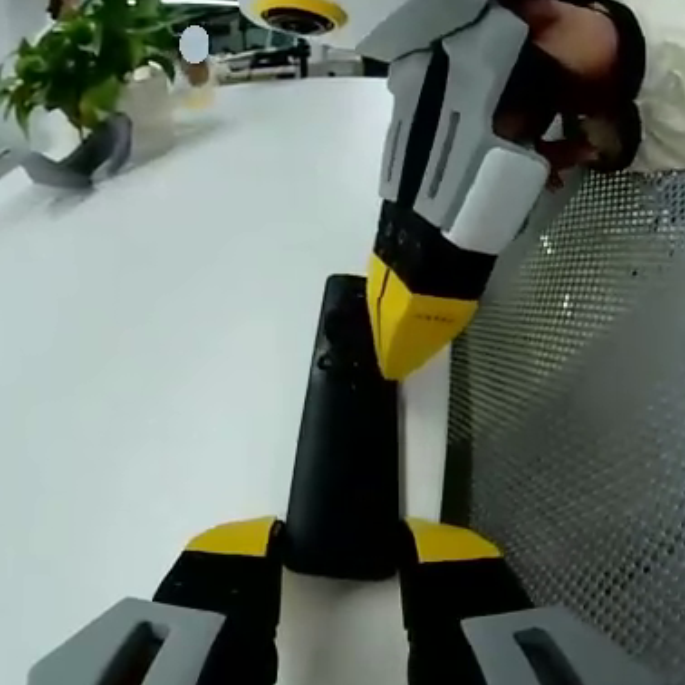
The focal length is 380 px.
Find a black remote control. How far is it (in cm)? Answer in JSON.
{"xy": [336, 434], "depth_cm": 14.1}
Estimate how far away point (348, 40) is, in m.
0.11
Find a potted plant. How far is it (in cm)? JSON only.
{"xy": [82, 53], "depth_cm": 32.9}
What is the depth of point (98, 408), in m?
0.16
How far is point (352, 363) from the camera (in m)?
0.16
